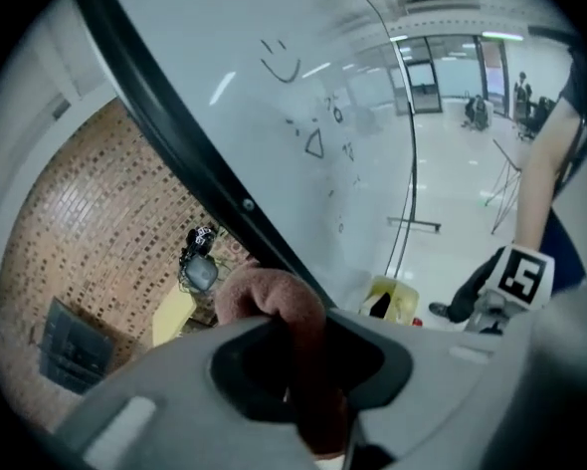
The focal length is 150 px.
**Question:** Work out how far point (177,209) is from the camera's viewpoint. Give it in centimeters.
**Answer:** Approximately 117.2 centimeters

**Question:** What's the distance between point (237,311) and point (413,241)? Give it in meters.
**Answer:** Approximately 1.602 meters

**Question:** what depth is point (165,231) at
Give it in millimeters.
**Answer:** Approximately 1126 millimeters

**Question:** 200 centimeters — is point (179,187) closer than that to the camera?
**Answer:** Yes

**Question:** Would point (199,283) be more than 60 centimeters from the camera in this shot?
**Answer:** Yes

